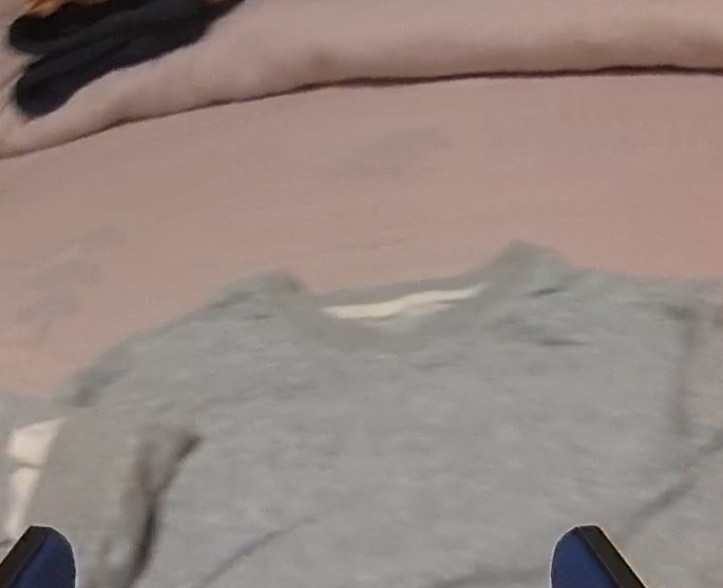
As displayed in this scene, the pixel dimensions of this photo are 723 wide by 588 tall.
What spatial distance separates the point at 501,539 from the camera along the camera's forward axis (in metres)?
0.25

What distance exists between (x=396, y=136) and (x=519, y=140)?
0.10 metres

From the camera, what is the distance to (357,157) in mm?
520

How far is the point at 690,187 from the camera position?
0.40m

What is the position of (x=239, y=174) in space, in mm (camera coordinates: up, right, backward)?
(103, -103, -546)

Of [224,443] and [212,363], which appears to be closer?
[224,443]

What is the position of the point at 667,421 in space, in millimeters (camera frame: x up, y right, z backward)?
(-54, 138, -267)

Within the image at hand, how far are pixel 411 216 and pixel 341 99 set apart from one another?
0.741 feet

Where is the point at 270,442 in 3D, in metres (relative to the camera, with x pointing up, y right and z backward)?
(-0.073, -0.044, -0.314)

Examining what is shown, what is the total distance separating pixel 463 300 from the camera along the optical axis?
35.7cm

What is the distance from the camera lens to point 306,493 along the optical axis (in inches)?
11.31

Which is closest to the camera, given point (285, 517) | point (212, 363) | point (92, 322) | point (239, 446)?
point (285, 517)

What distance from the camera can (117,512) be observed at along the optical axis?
0.28m

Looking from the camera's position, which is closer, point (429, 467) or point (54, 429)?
point (429, 467)

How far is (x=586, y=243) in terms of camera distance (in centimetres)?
38.3

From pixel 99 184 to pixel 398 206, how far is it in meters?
0.32

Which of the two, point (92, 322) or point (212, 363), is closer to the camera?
point (212, 363)

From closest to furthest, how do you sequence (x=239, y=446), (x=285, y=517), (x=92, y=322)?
(x=285, y=517)
(x=239, y=446)
(x=92, y=322)

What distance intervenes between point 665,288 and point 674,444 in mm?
103

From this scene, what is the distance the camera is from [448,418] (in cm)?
30.0

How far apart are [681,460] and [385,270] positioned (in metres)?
0.21

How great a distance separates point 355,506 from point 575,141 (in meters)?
0.33

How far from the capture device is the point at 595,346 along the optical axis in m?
0.31
